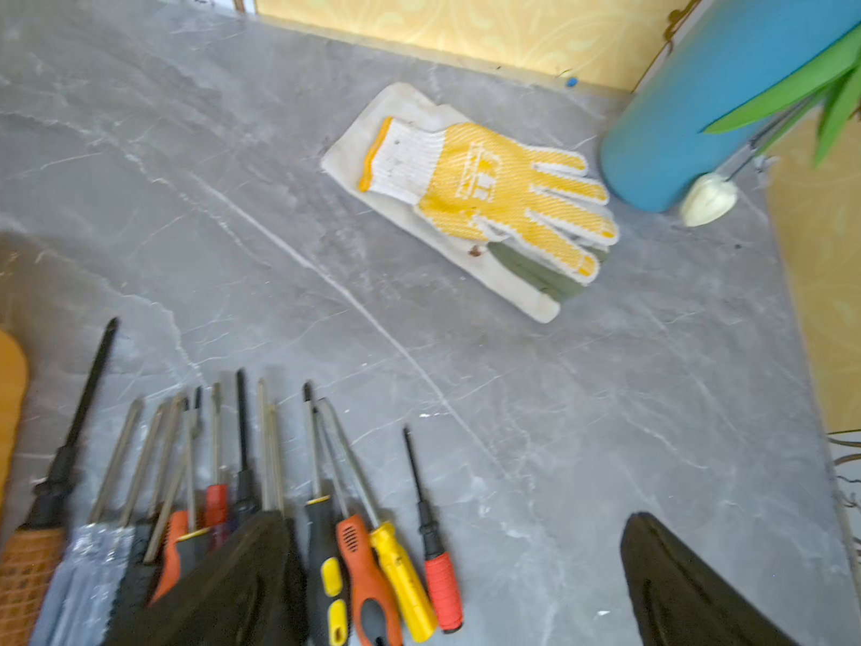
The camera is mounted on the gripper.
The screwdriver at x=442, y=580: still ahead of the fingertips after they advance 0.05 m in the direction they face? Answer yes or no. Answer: Yes.
